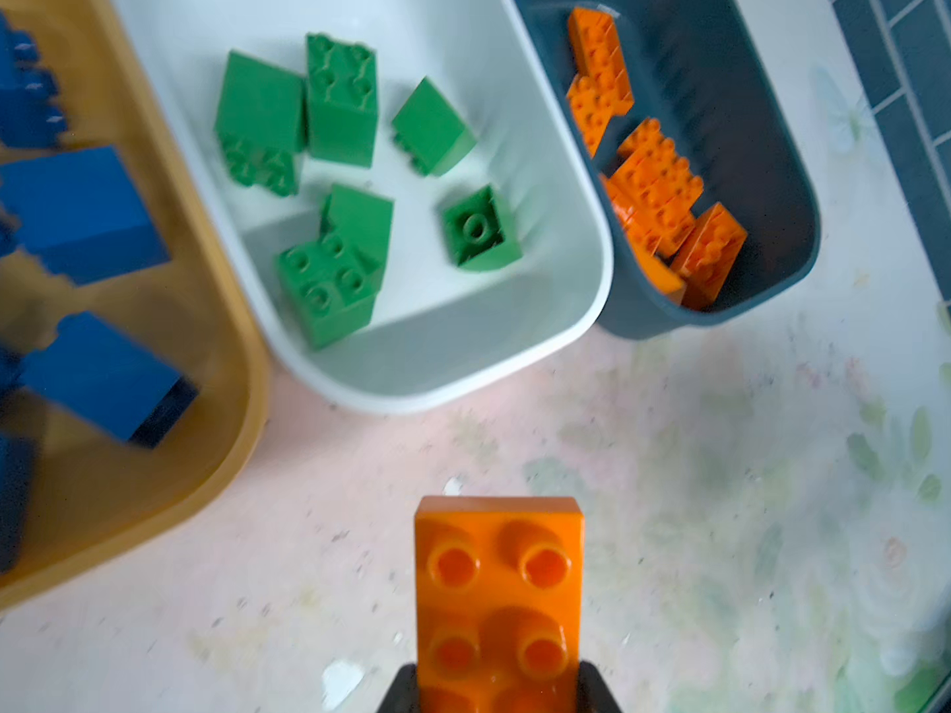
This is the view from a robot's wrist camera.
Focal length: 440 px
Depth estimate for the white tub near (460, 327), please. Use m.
0.25
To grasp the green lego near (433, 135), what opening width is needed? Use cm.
3
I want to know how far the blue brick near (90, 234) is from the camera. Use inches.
7
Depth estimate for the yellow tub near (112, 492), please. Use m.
0.19
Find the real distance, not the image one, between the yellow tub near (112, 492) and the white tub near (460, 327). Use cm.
17
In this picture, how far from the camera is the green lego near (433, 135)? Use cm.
24
